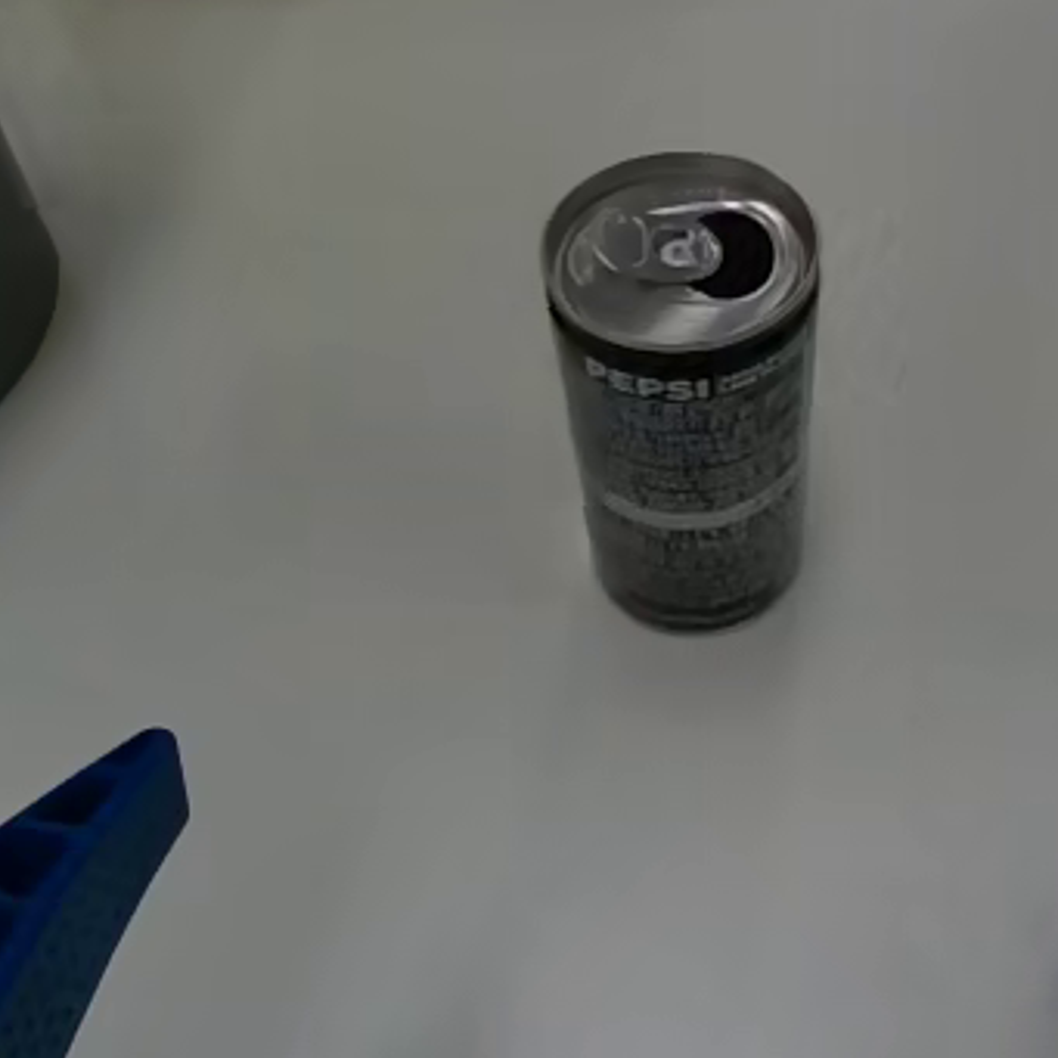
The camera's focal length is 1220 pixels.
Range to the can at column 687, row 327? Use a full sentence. From the lens, the can at column 687, row 327 is about 216 millimetres away.
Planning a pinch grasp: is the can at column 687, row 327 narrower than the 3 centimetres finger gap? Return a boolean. False
